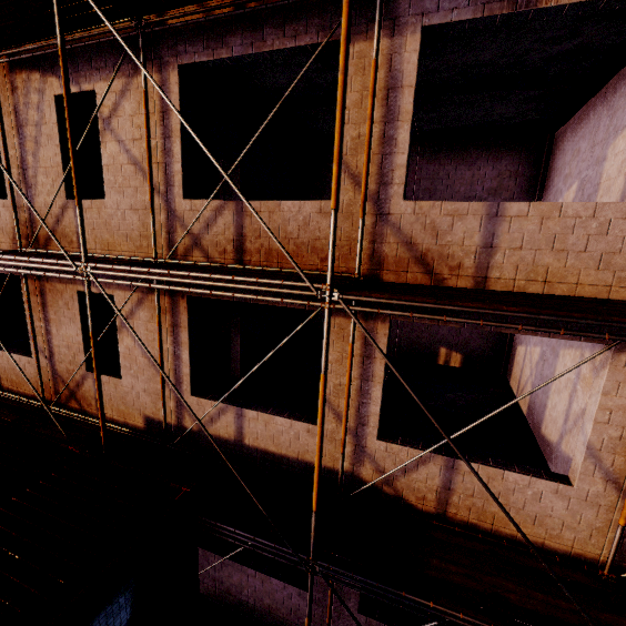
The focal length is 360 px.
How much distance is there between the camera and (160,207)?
6.87 m

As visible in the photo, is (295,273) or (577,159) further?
(577,159)

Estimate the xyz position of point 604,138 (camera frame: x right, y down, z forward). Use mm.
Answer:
(5705, -3420, 7414)

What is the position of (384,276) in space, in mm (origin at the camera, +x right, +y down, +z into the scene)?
(1119, -563, 5709)

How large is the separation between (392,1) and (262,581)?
429 inches

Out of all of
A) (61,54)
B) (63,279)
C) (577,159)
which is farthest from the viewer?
(577,159)

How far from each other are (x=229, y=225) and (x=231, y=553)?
758cm

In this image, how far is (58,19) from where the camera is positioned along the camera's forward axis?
477 centimetres

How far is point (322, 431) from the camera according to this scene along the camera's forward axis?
4578 mm

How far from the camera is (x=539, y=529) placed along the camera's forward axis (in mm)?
5615

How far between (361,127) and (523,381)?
345 inches

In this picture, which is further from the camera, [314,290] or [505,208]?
[505,208]

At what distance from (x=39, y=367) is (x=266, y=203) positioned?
745 cm

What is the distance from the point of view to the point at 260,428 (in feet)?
23.1

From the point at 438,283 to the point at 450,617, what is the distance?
4.46 meters

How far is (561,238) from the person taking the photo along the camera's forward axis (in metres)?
4.88

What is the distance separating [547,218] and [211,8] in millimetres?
5823

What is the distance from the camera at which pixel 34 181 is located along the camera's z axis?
25.8 feet

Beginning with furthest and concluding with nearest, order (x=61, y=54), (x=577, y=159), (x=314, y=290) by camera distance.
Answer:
(x=577, y=159) → (x=61, y=54) → (x=314, y=290)

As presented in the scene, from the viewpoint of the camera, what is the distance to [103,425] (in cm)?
603

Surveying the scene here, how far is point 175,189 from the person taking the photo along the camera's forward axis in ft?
21.9

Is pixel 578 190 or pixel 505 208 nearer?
pixel 505 208

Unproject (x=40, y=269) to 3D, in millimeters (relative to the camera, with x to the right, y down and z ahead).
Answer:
(-6582, -1053, 8325)
